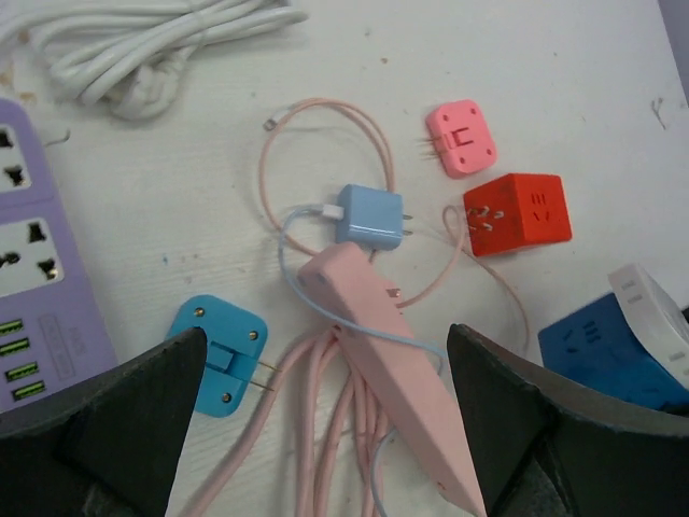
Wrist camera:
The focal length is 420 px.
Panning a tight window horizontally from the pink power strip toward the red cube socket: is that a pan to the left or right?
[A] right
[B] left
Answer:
[A]
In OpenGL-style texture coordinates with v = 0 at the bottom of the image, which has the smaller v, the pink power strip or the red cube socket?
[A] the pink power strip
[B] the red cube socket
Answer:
[A]
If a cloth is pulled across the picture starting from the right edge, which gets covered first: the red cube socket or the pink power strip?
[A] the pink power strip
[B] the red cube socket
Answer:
[B]
